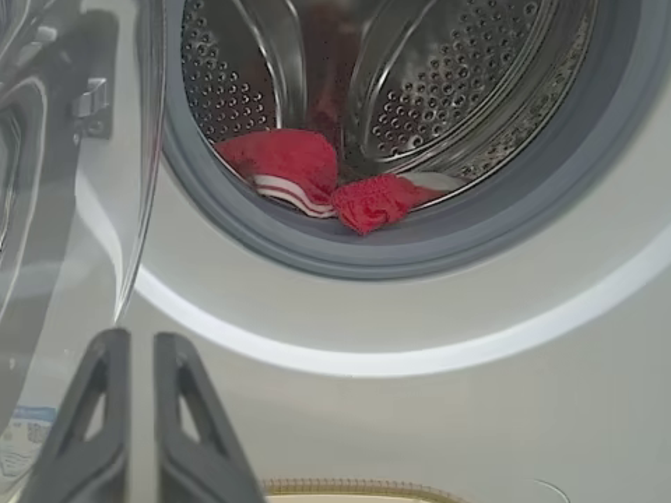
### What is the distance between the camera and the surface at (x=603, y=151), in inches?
about 19.1 inches

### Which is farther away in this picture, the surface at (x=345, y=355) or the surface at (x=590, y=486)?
the surface at (x=590, y=486)

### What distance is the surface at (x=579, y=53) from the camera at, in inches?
about 20.3 inches

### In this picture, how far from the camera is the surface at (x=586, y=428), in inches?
about 23.1 inches

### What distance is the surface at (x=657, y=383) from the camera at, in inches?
about 22.3 inches

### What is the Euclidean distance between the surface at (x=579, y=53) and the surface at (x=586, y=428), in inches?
about 11.1 inches

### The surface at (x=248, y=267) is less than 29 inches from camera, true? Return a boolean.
true

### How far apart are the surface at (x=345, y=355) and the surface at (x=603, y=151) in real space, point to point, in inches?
about 8.5 inches

